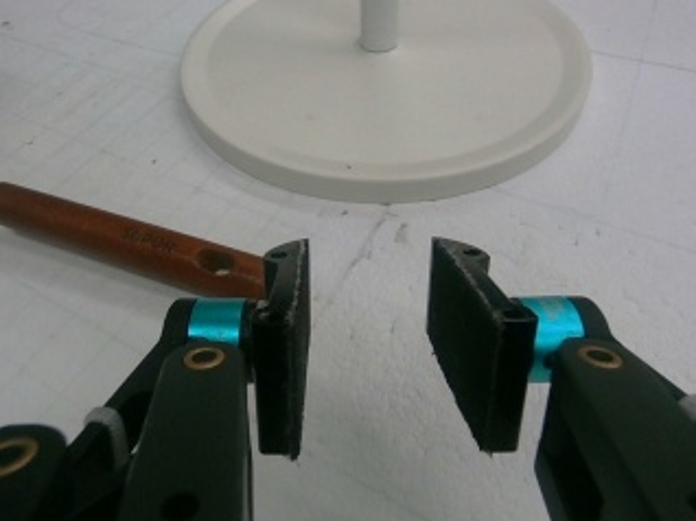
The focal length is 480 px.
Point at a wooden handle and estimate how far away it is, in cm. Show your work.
Pixel: (198, 265)
Edges: (117, 264), (130, 220)
Size in pixels = sqrt((130 - 117)^2 + (264 - 220)^2) = 46 px
Actual size: about 1.6 cm
Depth = focal length * actual size / size in pixels = 480 * 1.6 / 46 = 16.7 cm
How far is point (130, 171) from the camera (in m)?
0.215
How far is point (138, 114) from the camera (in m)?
0.241
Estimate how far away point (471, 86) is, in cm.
22.0
